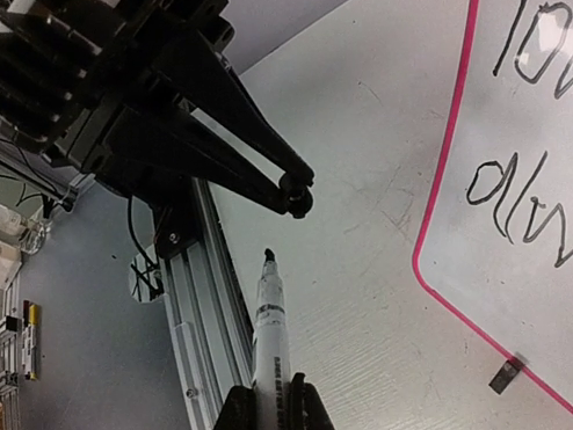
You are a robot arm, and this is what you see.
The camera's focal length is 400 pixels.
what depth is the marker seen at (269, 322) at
About 4.3 in.
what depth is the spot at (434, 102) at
About 16.4 in.
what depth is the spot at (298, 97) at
About 20.8 in.
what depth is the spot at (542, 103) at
About 7.1 in.
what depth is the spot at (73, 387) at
About 20.2 in.
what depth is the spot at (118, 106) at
About 5.2 in.
